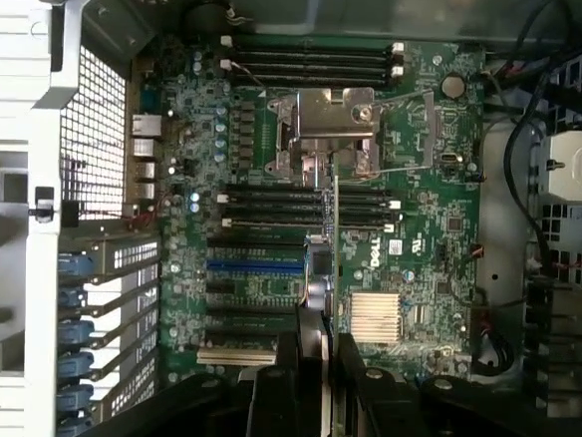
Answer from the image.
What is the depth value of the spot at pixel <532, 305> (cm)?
Estimated at 30.0 cm.
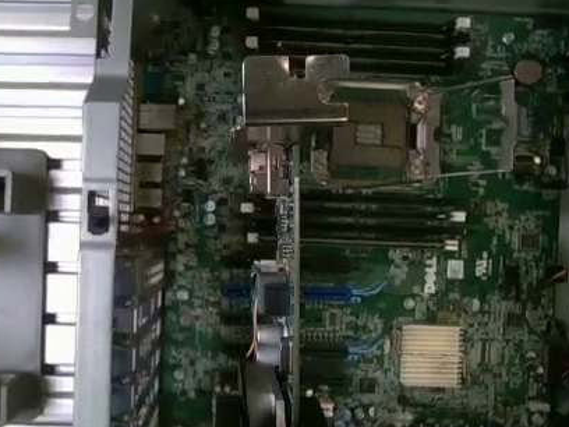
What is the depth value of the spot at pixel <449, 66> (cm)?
Estimated at 40.4 cm.
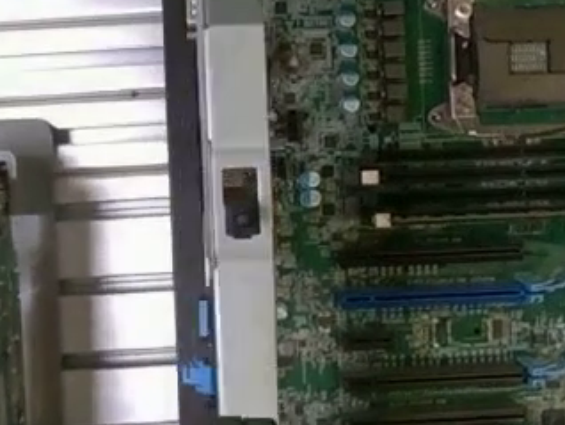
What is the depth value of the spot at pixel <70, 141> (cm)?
Estimated at 35.5 cm.
